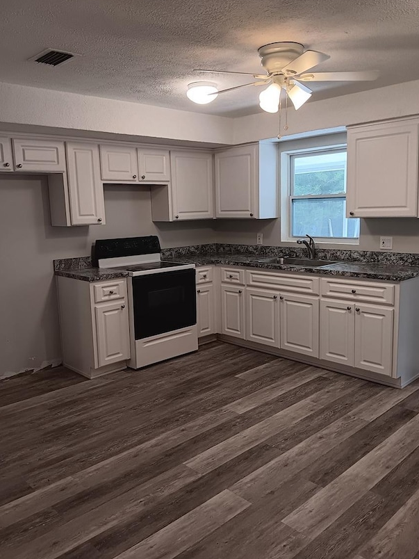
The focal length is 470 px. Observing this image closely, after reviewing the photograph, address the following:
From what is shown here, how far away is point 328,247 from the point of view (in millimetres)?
4556

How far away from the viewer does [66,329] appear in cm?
427

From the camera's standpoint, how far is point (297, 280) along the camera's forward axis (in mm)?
4128

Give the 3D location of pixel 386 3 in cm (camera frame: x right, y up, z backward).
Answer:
(80, 125, -209)

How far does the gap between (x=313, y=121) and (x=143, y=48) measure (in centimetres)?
202

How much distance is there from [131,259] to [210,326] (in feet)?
3.54

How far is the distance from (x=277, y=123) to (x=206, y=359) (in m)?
2.36

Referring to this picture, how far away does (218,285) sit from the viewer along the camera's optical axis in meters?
4.89

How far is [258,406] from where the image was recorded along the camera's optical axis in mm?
3394

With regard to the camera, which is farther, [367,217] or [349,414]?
[367,217]

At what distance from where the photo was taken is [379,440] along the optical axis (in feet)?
9.42

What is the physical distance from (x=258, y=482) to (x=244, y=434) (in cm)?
52

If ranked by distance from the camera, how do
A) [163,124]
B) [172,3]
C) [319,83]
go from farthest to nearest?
[163,124], [319,83], [172,3]

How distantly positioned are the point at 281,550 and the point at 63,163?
3.26 metres

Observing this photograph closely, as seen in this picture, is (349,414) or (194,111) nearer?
(349,414)

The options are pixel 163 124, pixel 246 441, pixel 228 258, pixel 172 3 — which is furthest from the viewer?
pixel 228 258

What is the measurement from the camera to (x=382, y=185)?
3716 mm

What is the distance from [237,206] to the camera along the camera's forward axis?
497 cm

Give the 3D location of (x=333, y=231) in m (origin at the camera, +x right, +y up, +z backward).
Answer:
(1.23, 0.48, -4.65)

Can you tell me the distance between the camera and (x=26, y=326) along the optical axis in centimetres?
417

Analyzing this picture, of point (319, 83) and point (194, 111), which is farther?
point (194, 111)

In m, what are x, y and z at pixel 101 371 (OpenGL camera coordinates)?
(-0.94, -0.80, -4.09)

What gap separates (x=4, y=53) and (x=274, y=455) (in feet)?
9.12
